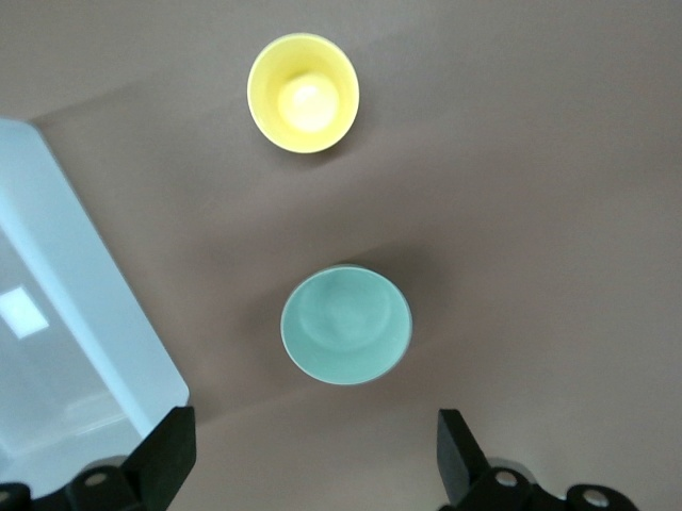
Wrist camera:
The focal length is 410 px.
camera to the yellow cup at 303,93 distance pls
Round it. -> 34 centimeters
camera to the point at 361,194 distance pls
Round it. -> 39 centimeters
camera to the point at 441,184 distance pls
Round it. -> 39 centimeters
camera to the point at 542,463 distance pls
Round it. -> 50 centimeters
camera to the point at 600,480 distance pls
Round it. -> 51 centimeters
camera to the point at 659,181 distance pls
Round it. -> 39 centimeters
